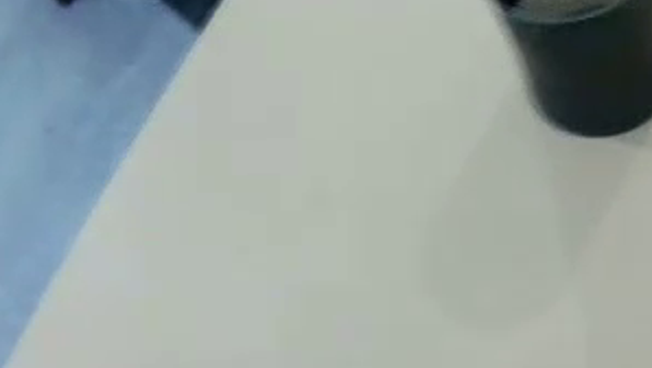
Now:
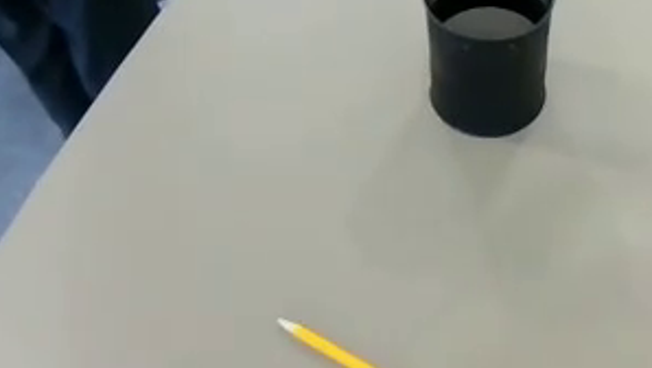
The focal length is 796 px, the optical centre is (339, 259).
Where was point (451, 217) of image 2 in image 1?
[541, 249]
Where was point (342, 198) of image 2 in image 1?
[410, 219]
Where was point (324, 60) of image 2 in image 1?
[404, 34]
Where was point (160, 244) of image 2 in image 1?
[208, 274]
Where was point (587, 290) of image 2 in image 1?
out of view
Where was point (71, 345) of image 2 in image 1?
out of view
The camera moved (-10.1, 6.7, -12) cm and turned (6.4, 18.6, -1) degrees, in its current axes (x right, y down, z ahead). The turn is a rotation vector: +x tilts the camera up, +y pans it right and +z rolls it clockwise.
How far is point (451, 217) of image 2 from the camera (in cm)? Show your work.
Same point in image 1: (541, 249)
Lens distortion: small
Corrected for the turn = (541, 249) rotated by (-6.4, -18.6, 1) degrees = (278, 339)
Parallax in x = 278 - 451 = -173 px
Pixels from centre = 278 - 339 = -61 px
Depth = (focal length * move right - pixels from centre * move ahead) / parallax = (796 * (-10.1) - (-61) * (-12)) / (-173) = (-8039.6 - 732) / (-173) = -8771.6 / (-173) = 50.7 cm
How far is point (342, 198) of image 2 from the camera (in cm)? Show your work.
Same point in image 1: (410, 219)
Lens distortion: small
Corrected for the turn = (410, 219) rotated by (-6.4, -18.6, 1) degrees = (147, 308)
Parallax in x = 147 - 342 = -195 px
Pixels from centre = 147 - 339 = -192 px
Depth = (focal length * move right - pixels from centre * move ahead) / parallax = (796 * (-10.1) - (-192) * (-12)) / (-195) = (-8039.6 - 2304) / (-195) = -10343.6 / (-195) = 53.0 cm
